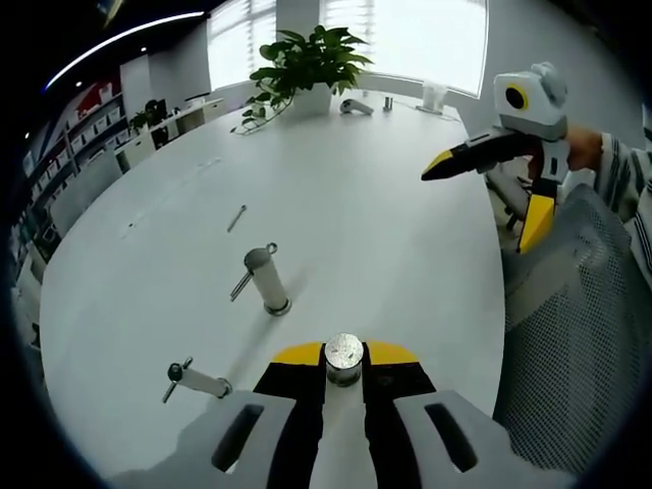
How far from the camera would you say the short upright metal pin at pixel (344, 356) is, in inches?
3.8 in
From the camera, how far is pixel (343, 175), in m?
0.343 m
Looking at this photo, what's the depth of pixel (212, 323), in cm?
16.7 cm
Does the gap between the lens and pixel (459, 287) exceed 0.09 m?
yep
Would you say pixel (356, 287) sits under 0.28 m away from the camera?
yep
